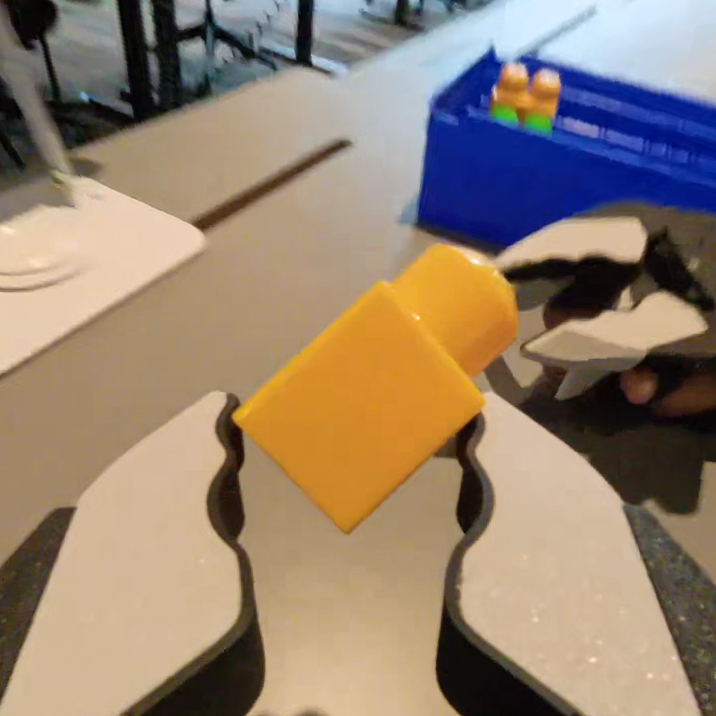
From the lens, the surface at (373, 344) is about 11.0 centimetres away.
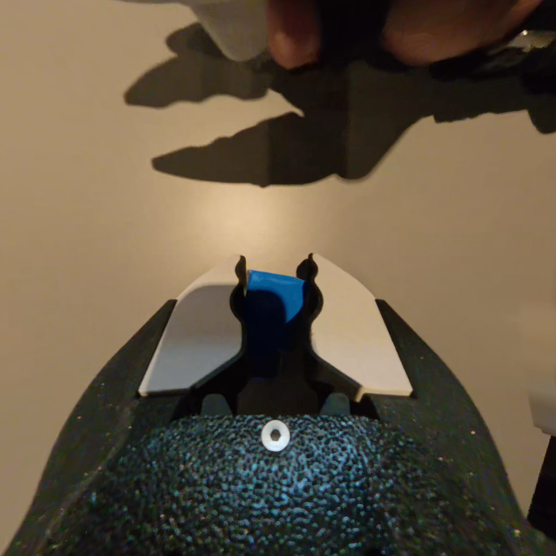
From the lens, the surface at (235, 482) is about 4.3 centimetres away.
